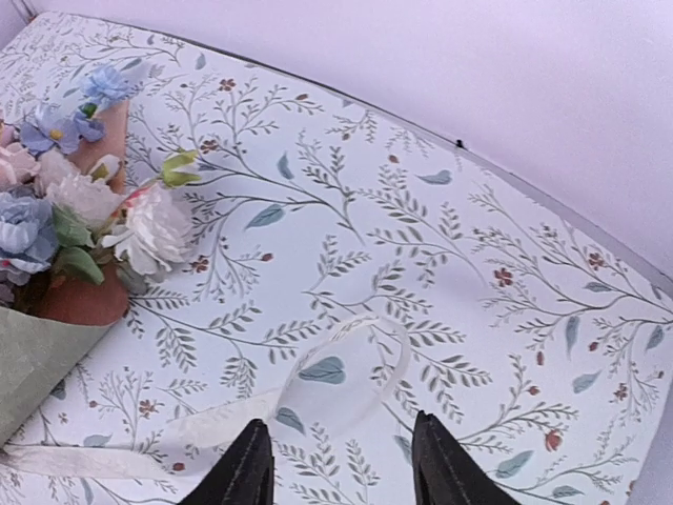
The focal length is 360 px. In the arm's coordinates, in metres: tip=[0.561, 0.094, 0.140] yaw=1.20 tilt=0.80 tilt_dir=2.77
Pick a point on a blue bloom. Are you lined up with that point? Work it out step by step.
Blue bloom: at (28, 242)
Going straight down, the gripper lands at: (344, 405)
Gap right in the image ≈ -0.206 m
Gap up in the image ≈ 0.087 m
Image right, in the arm's axes = (cos(yaw), sin(yaw)) = (cos(1.20), sin(1.20)) = (0.362, 0.932)
Image up, in the arm's axes = (-sin(yaw), cos(yaw)) = (-0.932, 0.362)
Move = gap right × image right + gap up × image up = -0.206 × (0.362, 0.932) + 0.087 × (-0.932, 0.362) = (-0.156, -0.160) m
Target = tip + move = (0.561, 0.094) + (-0.156, -0.160) = (0.405, -0.066) m
Length of the move = √((-0.156)² + (-0.160)²) = 0.223 m
Lined up (within 0.02 m)? 0.223 ≥ 0.02, so no
